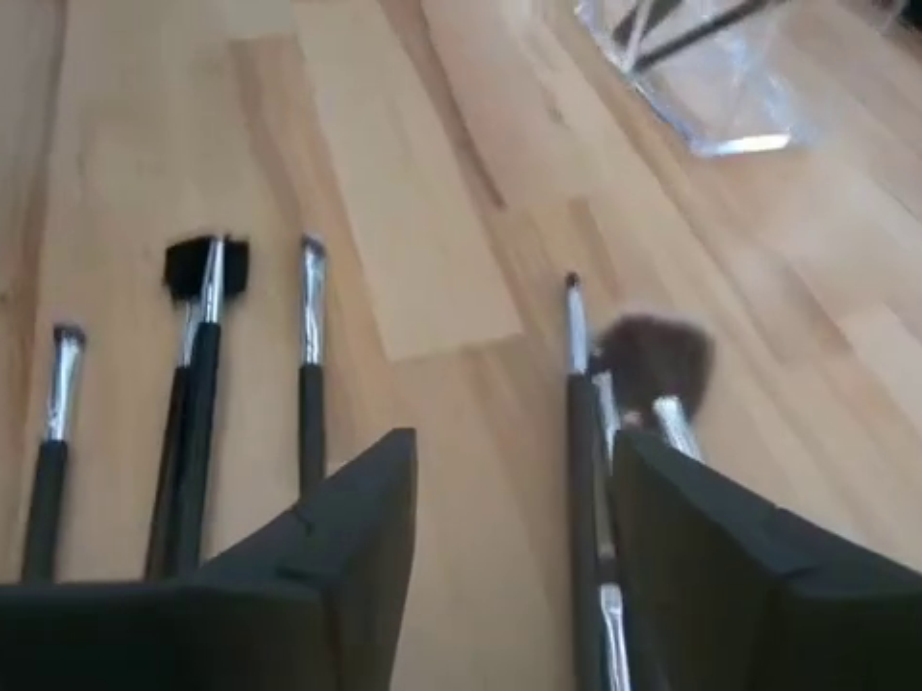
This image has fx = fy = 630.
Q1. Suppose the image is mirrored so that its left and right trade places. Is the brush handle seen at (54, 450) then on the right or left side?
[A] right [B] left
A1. [A]

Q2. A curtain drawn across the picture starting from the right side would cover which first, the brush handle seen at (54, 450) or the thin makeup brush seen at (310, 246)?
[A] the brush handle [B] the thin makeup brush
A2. [B]

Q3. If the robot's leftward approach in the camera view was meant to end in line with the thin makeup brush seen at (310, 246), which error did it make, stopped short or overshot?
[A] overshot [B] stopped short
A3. [B]

